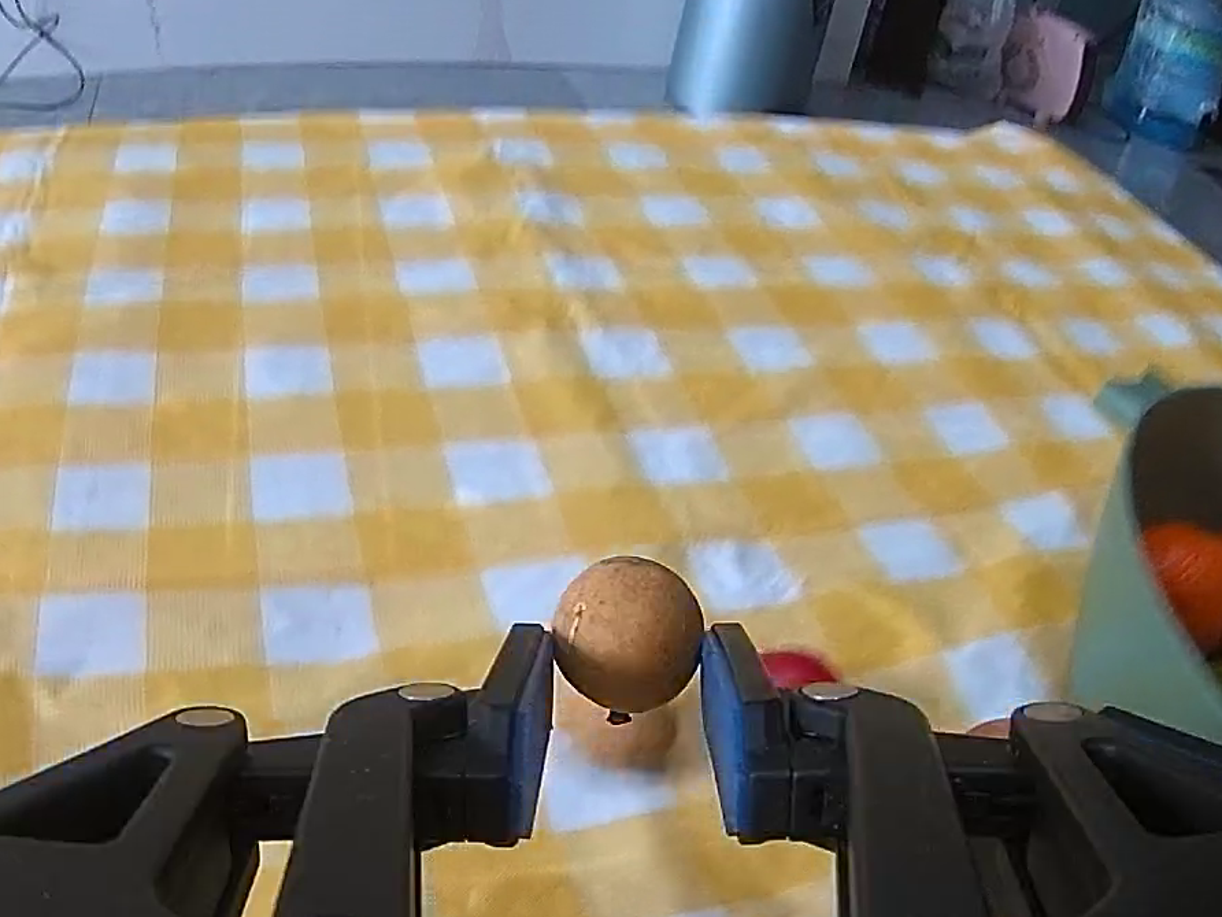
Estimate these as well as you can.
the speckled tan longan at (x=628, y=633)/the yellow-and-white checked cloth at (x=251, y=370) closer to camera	the speckled tan longan
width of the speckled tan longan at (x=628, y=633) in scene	2.4 cm
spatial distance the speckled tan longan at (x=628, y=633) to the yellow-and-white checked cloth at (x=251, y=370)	23.0 cm
